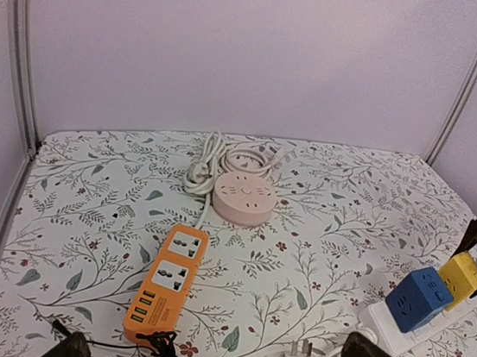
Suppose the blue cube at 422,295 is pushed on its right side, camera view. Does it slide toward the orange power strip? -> Yes.
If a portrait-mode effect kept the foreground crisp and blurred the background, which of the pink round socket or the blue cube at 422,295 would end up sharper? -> The blue cube.
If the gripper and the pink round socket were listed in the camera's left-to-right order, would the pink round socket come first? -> No.
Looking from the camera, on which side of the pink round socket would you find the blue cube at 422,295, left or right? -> Right.
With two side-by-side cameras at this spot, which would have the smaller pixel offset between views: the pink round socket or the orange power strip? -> The pink round socket.
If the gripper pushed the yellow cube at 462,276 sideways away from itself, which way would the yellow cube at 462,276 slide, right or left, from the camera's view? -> Right.
